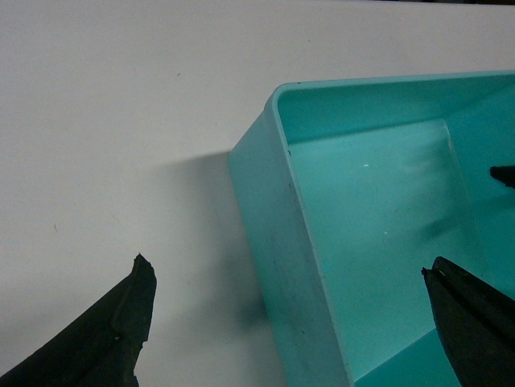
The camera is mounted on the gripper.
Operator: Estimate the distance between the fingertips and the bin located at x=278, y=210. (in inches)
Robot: I estimate 3.7 inches.
